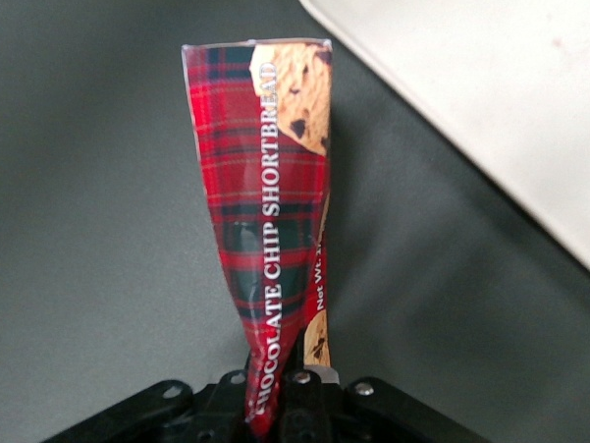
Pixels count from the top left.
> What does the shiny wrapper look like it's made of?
It seems to be made of thin, glossy plastic film.
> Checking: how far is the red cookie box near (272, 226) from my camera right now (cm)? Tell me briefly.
8.9 centimetres.
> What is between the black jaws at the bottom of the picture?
The narrow end of a red plaid shortbread packet is between the jaws.
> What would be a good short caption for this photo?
Chocolate chip shortbread in a gripper
